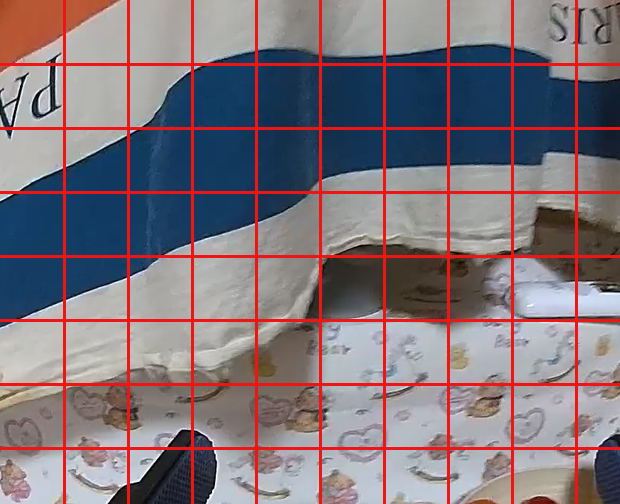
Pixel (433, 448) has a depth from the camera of 306mm.
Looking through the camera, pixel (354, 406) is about 293mm away.
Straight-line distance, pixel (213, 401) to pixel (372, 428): 113mm.
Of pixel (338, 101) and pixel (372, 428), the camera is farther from pixel (372, 428).
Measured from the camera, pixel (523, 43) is 208mm away.
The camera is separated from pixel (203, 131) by 171mm.
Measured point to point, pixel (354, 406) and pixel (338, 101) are 195mm apart.
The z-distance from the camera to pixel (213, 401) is 283mm.
